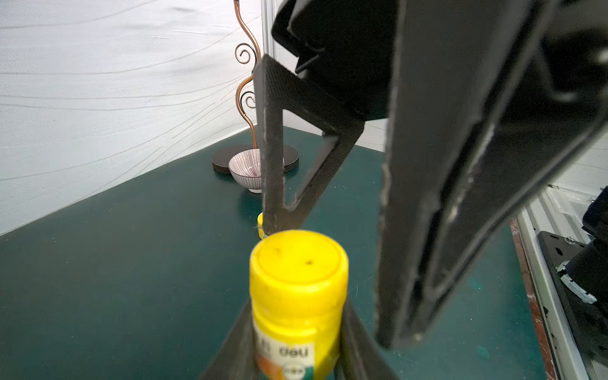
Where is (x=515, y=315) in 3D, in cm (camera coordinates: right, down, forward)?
(26.0, 15.0, 25.7)

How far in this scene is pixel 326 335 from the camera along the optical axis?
6.6 cm

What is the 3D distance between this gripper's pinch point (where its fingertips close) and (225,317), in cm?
20.3

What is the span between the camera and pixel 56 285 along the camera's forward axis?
27.8 centimetres

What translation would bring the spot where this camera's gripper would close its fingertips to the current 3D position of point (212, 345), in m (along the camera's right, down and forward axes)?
(-0.095, 0.112, 0.132)

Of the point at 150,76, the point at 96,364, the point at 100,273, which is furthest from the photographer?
the point at 150,76

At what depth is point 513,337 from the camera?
0.238 metres

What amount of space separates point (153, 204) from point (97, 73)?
0.806 ft

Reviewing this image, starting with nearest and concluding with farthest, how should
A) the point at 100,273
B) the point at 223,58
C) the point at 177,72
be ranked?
1. the point at 100,273
2. the point at 177,72
3. the point at 223,58

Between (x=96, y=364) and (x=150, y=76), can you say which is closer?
(x=96, y=364)

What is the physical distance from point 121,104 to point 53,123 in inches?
4.18

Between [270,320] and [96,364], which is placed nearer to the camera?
[270,320]

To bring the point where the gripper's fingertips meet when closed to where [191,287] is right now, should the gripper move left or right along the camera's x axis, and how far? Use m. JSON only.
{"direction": "left", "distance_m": 0.145}

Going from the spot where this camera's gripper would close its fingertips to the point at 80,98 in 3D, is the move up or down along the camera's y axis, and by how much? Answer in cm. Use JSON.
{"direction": "up", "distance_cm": 19.4}

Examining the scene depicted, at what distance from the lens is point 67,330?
0.778ft

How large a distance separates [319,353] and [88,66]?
55.4cm

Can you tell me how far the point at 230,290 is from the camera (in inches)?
10.87

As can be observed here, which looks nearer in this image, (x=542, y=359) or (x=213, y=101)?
(x=542, y=359)

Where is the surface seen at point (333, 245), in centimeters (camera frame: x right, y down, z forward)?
(1.2, 2.1, 7.7)

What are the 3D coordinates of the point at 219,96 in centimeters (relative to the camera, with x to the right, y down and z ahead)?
(-23.5, -23.6, 61.7)

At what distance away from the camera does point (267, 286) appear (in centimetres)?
6.3

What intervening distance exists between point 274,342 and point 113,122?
0.546 meters

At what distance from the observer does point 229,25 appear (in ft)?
1.894

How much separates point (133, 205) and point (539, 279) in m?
0.666

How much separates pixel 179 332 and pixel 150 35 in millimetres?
518

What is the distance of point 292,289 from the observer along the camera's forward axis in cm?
6.0

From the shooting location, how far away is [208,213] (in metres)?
0.390
